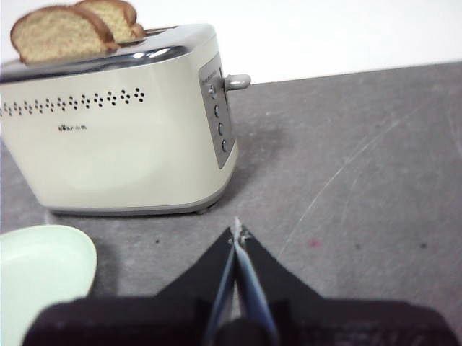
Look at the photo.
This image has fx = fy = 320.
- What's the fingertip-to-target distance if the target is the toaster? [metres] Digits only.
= 0.222
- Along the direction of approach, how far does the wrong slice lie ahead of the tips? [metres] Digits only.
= 0.279
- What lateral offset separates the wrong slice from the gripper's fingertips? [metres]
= 0.132 to the left
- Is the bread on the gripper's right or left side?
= left
